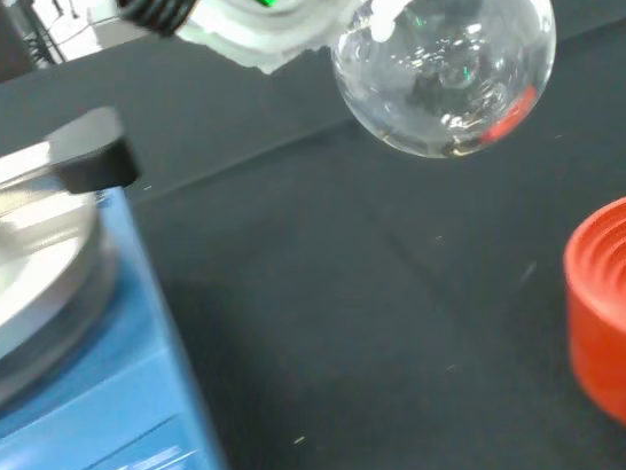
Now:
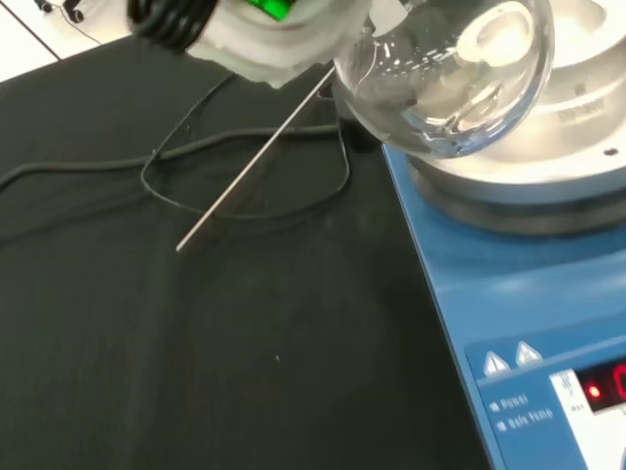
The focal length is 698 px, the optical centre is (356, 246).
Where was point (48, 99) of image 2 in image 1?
out of view
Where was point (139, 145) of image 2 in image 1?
out of view
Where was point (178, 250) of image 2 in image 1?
out of view
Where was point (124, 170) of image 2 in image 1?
out of view
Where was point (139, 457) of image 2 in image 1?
out of view
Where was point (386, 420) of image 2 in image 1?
out of view
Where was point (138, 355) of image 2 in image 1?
out of view
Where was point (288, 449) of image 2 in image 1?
out of view
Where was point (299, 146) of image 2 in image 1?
out of view
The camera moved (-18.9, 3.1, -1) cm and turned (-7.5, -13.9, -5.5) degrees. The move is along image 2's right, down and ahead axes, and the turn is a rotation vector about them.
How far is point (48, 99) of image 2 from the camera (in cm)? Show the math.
Match in image 1: out of view, so can't triangulate
Depth ≈ 72.0 cm
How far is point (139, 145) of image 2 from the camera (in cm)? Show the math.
Match in image 1: out of view, so can't triangulate
Depth ≈ 59.4 cm
